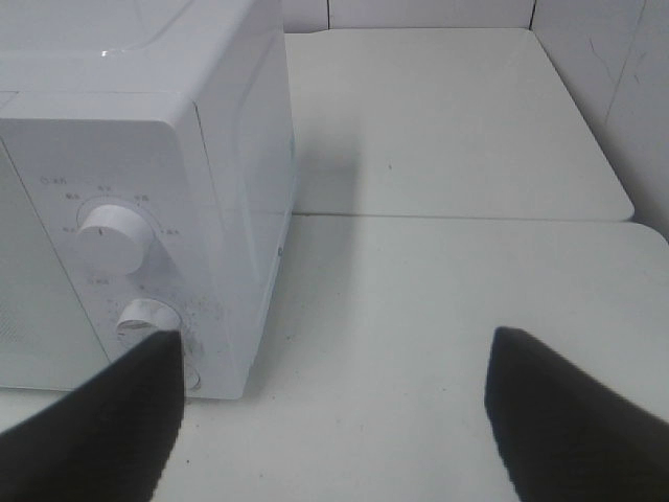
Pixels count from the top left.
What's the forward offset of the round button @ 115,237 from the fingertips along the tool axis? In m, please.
0.16 m from the fingertips.

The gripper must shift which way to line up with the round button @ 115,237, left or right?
That's left.

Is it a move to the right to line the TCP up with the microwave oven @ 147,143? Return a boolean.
False

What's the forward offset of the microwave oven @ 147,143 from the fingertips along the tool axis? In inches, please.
About 6 in, forward only.

